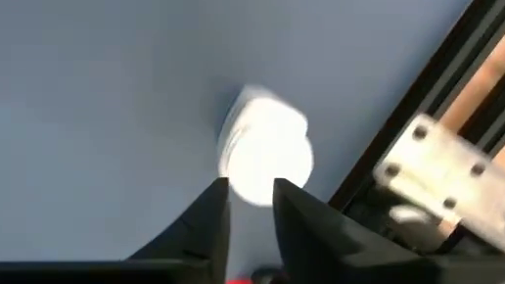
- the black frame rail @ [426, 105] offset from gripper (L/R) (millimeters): right 122
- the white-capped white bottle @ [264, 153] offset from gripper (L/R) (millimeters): right 6
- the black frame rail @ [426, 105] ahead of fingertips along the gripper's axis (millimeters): 109
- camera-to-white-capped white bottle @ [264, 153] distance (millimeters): 140
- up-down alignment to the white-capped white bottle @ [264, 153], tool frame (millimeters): up 1
